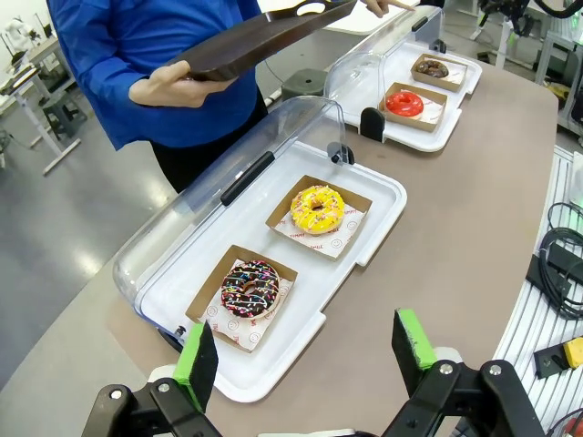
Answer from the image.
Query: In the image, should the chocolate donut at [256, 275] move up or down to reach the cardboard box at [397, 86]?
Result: Up
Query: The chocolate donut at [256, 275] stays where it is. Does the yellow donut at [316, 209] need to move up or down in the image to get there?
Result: Down
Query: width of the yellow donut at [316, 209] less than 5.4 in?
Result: Yes
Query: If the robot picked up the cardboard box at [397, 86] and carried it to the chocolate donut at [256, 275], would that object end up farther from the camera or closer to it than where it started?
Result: Closer
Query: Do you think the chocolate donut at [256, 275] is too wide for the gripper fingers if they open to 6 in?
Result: No
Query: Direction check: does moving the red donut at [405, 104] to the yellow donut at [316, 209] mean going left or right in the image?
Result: Left
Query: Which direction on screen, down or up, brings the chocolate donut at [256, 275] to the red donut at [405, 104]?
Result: Up
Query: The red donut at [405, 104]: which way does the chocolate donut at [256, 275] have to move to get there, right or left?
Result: Right
